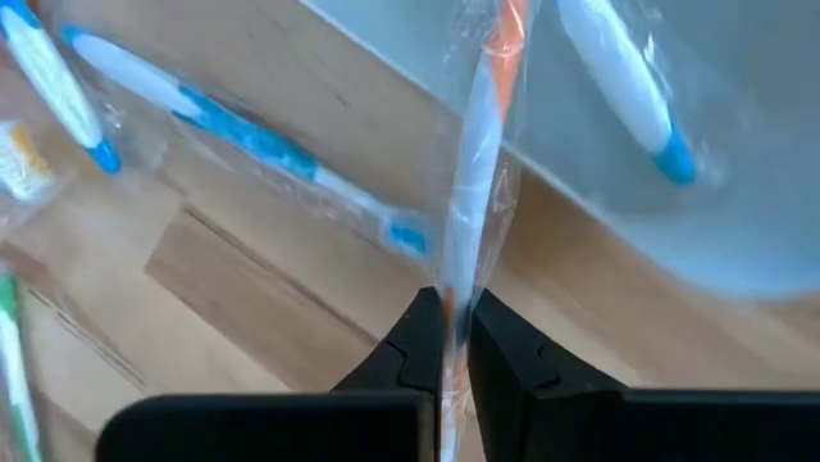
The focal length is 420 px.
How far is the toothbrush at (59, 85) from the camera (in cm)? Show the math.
Actual size ≈ 1.4 cm
Edge pixels: (42, 96), (73, 77)
Size in the image = sqrt((73 - 42)^2 + (96 - 77)^2) = 36 px
Distance from the camera = focal length * actual size / size in the image = 420 * 1.4 / 36 = 16.3 cm
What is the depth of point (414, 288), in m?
0.162
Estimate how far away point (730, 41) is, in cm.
12.7
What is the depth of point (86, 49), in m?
0.161
